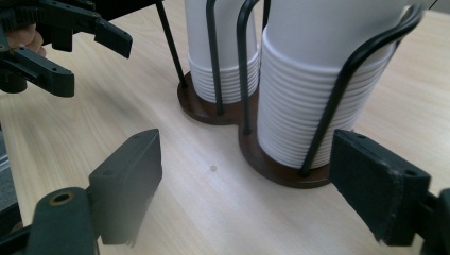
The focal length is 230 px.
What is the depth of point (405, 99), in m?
0.250
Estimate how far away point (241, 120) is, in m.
0.234
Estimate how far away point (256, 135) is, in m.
0.218
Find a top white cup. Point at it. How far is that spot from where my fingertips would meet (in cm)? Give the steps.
Where the fingertips would meet: pixel (242, 140), depth: about 11.2 cm
Top white cup: pixel (317, 29), depth: about 10.9 cm
Forward = object depth - fingertip depth = 10.9 - 11.2 = -0.3 cm
Right of the fingertips: about 3.5 cm
Down from the fingertips: about -5.3 cm
Total distance = sqrt(forward^2 + right^2 + down^2) = sqrt((-0.3)^2 + 3.5^2 + (-5.3)^2) = 6.4 cm
